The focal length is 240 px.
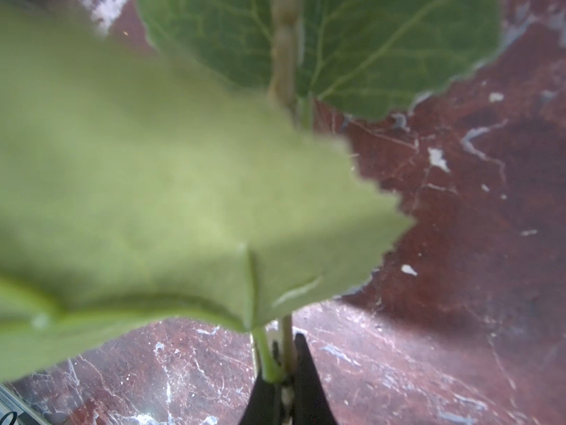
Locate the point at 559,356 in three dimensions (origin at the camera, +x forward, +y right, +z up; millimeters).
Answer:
(80, 93, -45)

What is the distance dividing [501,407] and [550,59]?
0.370ft

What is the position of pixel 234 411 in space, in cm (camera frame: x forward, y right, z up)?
(6.1, -1.2, -4.7)

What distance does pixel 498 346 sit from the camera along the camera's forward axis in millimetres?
87

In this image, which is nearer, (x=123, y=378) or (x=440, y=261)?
(x=440, y=261)

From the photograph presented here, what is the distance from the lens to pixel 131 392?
229mm

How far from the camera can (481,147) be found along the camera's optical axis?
7.6 cm

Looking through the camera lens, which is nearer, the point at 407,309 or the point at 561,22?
the point at 561,22

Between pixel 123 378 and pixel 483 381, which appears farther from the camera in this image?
pixel 123 378

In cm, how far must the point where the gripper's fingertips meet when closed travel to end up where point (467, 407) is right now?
7.7

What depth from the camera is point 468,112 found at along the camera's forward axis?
2.99 inches

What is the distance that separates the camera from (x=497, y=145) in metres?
0.07

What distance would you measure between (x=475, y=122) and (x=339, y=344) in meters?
0.10

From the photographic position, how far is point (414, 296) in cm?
9.6

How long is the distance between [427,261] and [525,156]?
0.04 meters

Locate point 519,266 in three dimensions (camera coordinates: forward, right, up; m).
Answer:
(0.079, 0.079, -0.017)

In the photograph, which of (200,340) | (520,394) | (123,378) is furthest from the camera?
(123,378)

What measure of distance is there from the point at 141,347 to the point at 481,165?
0.25 meters

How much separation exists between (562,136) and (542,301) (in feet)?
0.16

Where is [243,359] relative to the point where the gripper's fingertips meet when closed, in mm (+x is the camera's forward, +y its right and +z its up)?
(53, -26, -35)

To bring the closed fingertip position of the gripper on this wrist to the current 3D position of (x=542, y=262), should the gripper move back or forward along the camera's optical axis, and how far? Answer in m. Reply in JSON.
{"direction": "back", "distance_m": 0.020}

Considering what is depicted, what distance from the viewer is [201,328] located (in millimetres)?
160

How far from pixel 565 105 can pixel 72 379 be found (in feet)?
1.50

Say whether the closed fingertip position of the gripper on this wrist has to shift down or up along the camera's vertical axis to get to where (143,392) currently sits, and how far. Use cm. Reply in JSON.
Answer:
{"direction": "down", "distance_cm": 10.2}

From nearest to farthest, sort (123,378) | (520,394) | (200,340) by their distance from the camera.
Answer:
(520,394) < (200,340) < (123,378)

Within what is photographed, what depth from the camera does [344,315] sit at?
111 mm

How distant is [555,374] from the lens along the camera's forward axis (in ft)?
0.27
